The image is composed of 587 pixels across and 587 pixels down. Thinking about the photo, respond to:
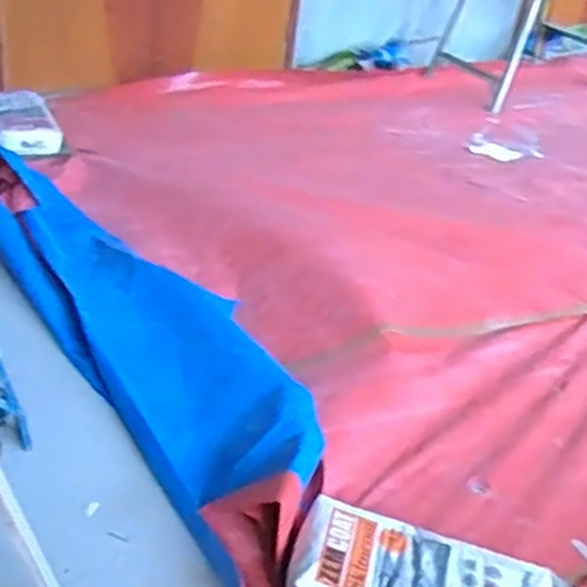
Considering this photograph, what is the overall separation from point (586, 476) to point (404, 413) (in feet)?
1.613

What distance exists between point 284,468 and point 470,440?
62.5 cm

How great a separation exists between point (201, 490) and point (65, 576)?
0.350m

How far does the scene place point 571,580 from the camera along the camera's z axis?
1861 millimetres

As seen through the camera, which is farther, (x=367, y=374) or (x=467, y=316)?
(x=467, y=316)

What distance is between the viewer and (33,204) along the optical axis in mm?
2698

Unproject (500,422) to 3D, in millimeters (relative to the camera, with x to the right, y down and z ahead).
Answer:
(561, 356, 2262)

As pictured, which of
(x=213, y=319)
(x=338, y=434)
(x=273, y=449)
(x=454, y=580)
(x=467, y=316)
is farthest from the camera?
(x=467, y=316)

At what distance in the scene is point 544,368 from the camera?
8.190ft

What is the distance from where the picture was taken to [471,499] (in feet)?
6.759

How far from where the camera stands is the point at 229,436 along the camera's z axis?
195.6 cm

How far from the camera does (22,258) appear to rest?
2.574 m

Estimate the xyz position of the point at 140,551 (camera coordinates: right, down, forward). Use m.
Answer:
(-0.345, 0.578, 1.772)

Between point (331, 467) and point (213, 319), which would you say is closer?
point (331, 467)

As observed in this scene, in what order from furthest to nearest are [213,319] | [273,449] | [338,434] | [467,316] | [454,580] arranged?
[467,316], [213,319], [338,434], [273,449], [454,580]

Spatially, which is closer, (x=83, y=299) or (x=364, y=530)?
(x=364, y=530)

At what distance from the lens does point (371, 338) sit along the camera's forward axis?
7.971 feet

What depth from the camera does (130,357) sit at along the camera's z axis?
2.245 metres

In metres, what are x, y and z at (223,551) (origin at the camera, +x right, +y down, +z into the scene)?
(-0.154, 0.557, 1.723)

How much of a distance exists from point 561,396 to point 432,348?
1.280ft

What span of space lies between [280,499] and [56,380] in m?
0.770

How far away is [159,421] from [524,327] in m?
1.235

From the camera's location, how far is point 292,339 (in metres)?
2.340
